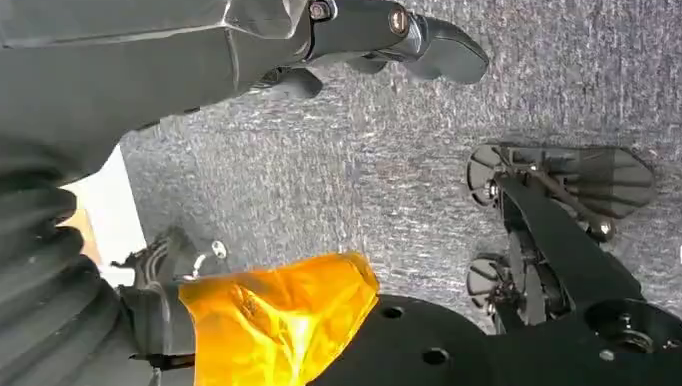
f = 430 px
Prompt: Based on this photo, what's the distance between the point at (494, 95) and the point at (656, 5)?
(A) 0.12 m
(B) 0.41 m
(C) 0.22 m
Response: C

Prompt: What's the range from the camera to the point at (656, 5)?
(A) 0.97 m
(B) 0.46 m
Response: B

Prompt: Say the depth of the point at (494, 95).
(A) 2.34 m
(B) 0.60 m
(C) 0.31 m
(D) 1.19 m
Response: B

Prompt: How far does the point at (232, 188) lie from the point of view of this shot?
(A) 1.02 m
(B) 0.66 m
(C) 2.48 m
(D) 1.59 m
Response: A

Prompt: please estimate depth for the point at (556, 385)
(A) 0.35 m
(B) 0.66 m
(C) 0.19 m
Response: C

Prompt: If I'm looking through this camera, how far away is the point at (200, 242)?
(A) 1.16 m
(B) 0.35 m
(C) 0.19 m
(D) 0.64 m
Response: A

